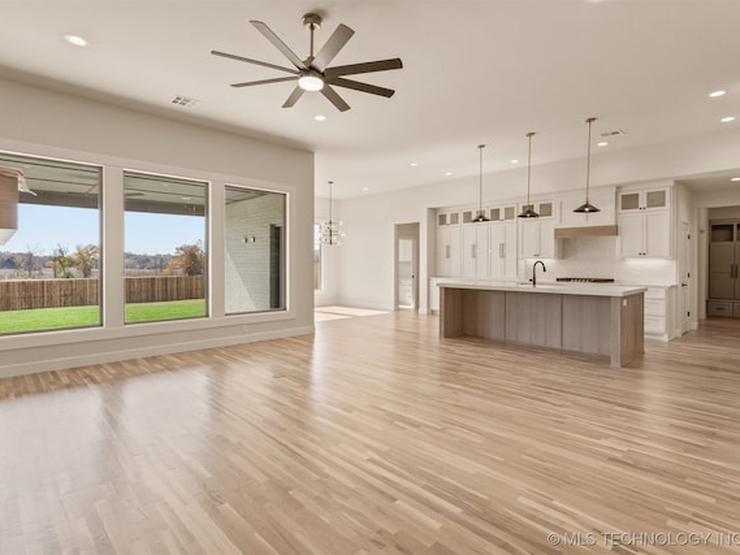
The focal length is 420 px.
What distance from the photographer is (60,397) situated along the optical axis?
12.9 feet

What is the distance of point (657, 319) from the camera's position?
7.16 meters

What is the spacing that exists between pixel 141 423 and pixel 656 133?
782 cm

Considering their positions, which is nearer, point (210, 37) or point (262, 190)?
point (210, 37)

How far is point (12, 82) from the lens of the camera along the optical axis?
4634mm

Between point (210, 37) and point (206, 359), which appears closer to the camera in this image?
point (210, 37)

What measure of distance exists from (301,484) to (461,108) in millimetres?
4873

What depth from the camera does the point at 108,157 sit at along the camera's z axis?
17.4ft

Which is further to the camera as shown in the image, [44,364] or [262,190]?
[262,190]

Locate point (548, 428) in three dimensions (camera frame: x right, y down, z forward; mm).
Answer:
(1370, 1160, 3198)

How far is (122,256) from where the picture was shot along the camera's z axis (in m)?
5.52

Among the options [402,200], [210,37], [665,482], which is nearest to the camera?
[665,482]

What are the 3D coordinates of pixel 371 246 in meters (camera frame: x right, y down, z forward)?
(0.04, -0.92, 12.20)

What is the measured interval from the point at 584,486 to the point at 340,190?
10.1 m

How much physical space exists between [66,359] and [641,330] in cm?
760

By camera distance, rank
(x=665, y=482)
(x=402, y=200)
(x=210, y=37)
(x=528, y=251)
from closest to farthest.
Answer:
1. (x=665, y=482)
2. (x=210, y=37)
3. (x=528, y=251)
4. (x=402, y=200)

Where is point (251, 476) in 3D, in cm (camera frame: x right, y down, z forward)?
(-70, 118, 247)

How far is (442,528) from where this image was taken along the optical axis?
1981mm

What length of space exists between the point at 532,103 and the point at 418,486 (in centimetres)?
484

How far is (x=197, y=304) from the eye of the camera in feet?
21.0

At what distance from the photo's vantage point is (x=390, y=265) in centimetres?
1166

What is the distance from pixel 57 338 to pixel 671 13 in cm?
704

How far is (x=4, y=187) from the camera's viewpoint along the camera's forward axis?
123 cm
